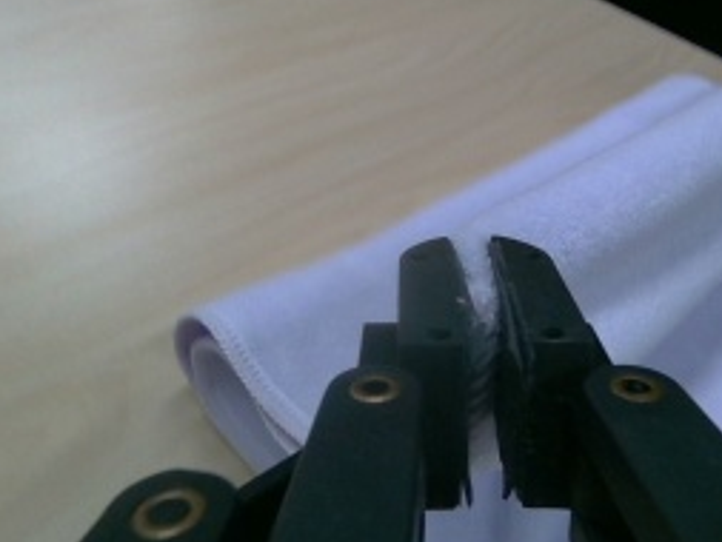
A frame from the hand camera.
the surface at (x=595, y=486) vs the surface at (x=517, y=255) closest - The surface at (x=595, y=486)
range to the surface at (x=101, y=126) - 0.33 meters
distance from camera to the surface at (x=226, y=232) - 0.29 meters
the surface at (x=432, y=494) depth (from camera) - 0.08 meters
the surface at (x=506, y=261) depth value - 0.10 meters
